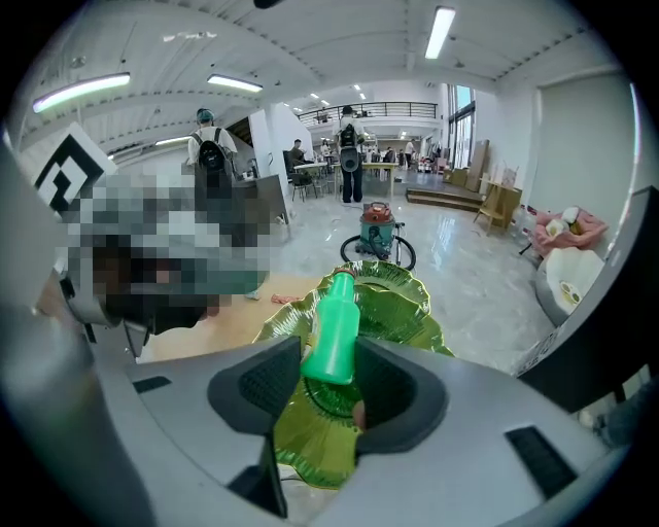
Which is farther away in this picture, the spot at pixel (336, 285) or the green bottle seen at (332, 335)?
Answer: The spot at pixel (336, 285)
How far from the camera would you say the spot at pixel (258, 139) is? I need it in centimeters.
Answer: 365.6 centimeters
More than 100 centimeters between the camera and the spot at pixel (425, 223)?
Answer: Yes
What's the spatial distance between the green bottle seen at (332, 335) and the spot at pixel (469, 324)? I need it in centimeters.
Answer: 116.9 centimeters
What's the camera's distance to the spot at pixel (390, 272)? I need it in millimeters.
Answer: 307 millimeters
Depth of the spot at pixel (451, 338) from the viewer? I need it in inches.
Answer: 28.4 inches
